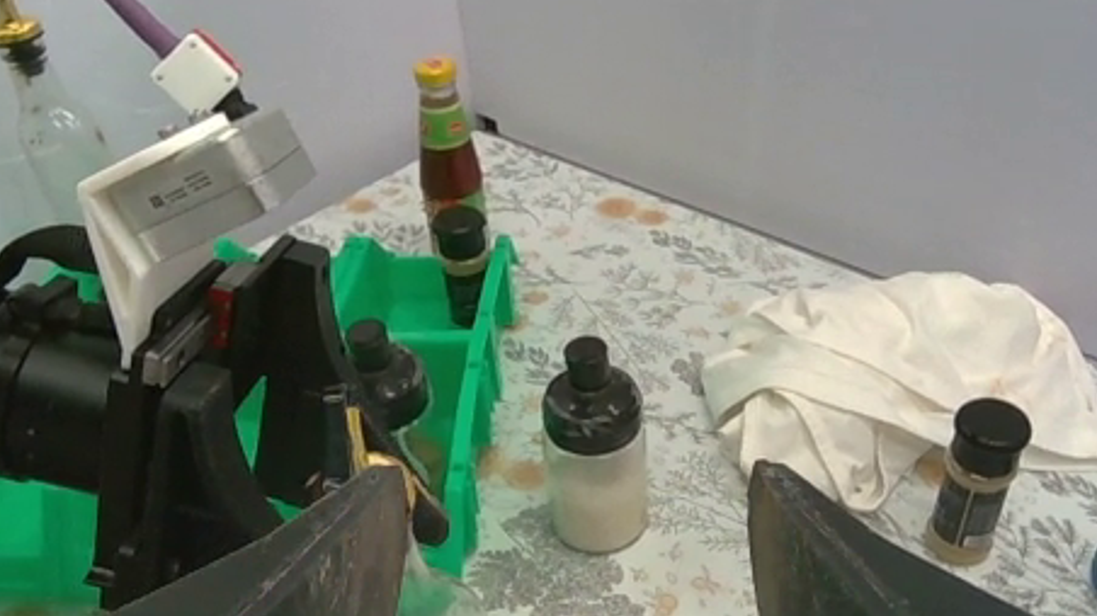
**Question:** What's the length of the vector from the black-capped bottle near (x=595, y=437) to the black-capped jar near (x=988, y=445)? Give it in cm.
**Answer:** 21.7 centimeters.

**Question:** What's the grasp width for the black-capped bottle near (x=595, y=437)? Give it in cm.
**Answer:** 5.8 centimeters.

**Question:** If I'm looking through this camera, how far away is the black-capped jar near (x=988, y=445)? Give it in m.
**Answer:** 0.522 meters.

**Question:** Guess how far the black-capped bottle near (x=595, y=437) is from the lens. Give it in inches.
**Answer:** 21.3 inches.

